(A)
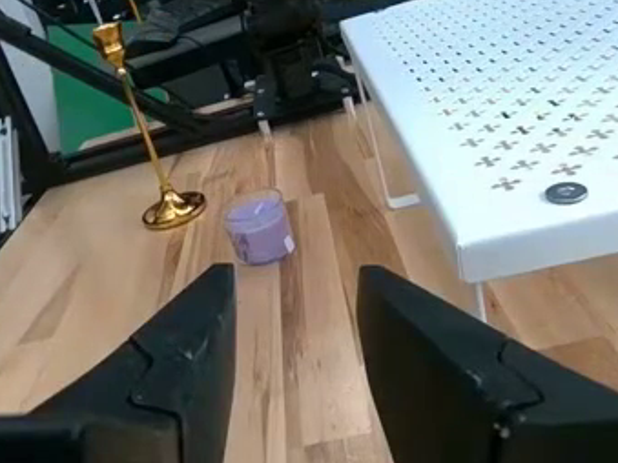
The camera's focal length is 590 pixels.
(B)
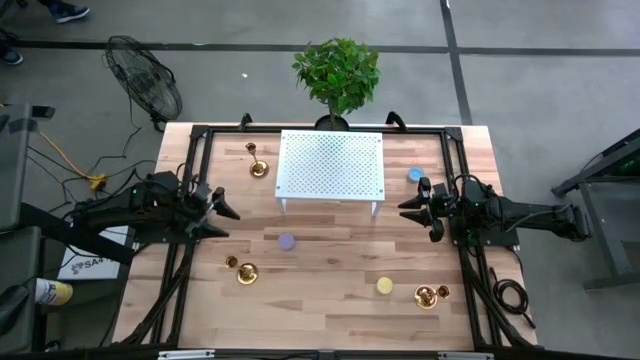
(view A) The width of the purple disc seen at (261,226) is 4.8 cm.
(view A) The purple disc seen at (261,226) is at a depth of 45.3 cm.
